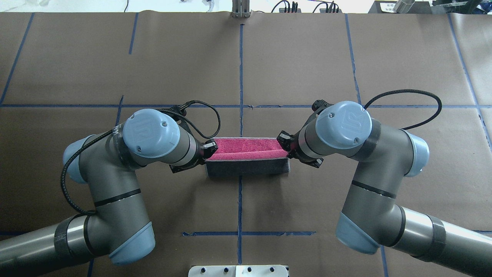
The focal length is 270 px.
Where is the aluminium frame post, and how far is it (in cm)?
(240, 8), 99.2 cm
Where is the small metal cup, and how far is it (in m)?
(401, 6), 1.078 m
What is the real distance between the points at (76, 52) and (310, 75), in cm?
84.4
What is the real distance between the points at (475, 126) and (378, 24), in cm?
48.6
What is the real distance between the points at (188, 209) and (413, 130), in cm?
75.2
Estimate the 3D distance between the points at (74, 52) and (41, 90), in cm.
17.7
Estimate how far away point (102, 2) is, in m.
1.196
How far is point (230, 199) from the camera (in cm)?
79.0
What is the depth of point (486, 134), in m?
0.865
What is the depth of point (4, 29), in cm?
99.3
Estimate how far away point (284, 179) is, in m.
0.815
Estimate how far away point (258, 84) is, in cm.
92.8
